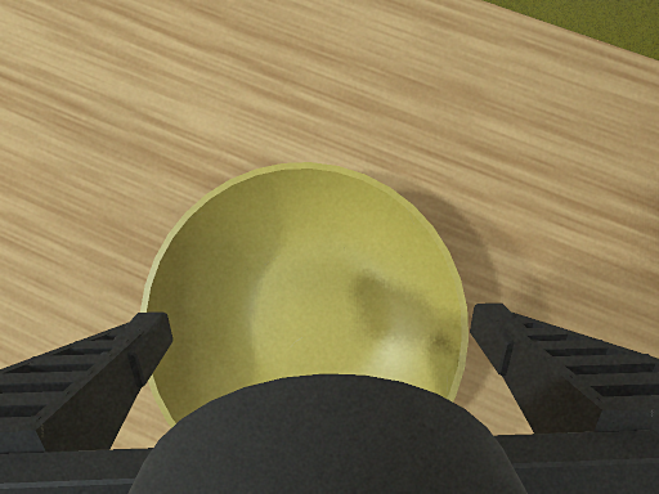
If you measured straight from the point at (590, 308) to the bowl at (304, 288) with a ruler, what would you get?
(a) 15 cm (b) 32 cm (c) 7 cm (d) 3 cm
(a) 15 cm

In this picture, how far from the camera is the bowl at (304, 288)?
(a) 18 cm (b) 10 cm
(a) 18 cm

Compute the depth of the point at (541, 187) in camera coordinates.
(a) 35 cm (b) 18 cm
(b) 18 cm

